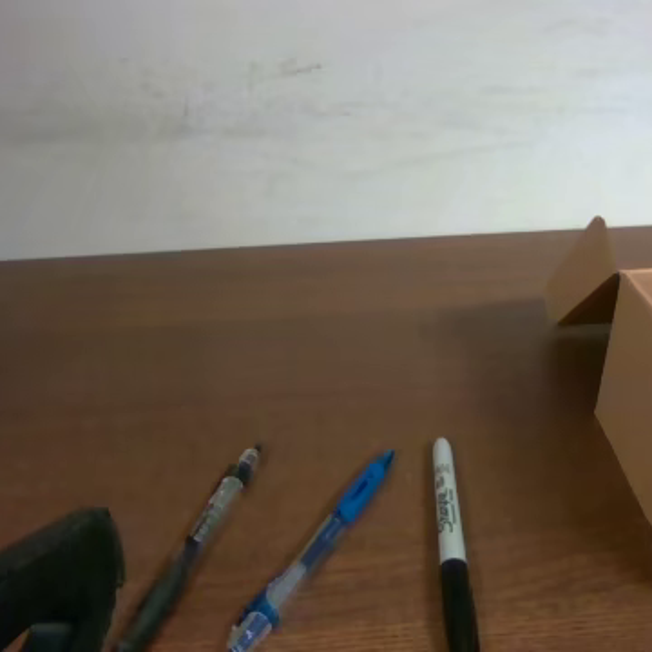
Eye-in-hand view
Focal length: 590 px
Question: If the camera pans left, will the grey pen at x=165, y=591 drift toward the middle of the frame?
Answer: yes

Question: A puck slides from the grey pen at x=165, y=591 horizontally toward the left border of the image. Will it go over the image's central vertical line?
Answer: no

